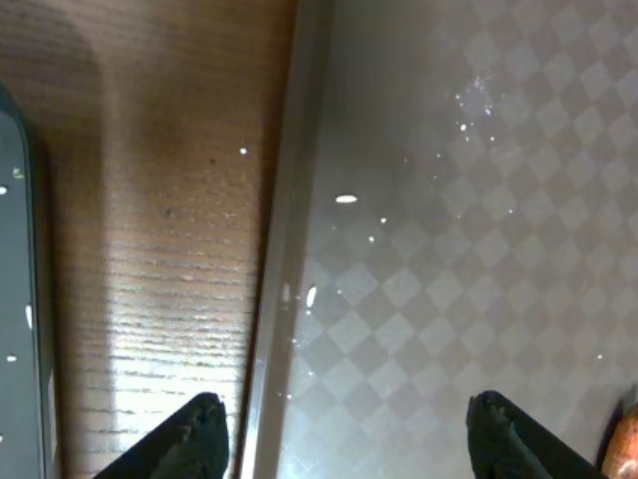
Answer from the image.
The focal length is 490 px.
Prompt: Please tell me the depth of the spot at pixel (452, 148) as seen from the camera.
Response: Around 0.18 meters

Prompt: Is the spot at pixel (104, 448) nearer than 0.07 meters to the camera or not? (yes/no)
Response: No

Prompt: How far does the spot at pixel (42, 122) lie from the point of view of this shot?
Response: Around 0.15 meters

Prompt: Quick check: how far is the spot at pixel (452, 148) from the spot at pixel (471, 274)?
Response: Around 0.05 meters

